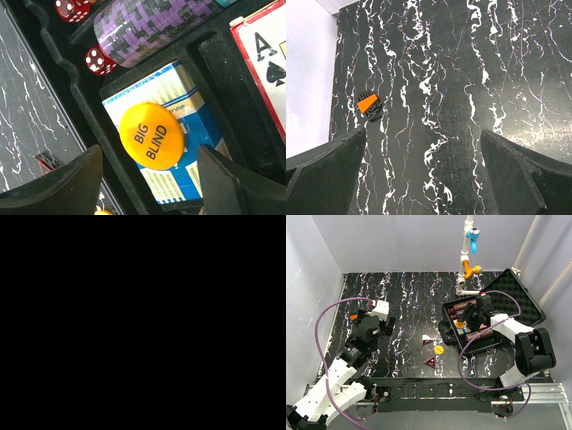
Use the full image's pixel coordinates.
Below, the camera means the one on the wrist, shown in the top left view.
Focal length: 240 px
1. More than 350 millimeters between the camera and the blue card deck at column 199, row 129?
No.
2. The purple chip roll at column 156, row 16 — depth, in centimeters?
Approx. 12.5 centimeters.
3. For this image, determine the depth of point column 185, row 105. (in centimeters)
Approx. 14.6 centimeters.
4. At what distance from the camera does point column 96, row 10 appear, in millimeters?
Approx. 166 millimeters.
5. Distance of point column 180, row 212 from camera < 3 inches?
No.
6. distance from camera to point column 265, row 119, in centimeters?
Approx. 13.8 centimeters.
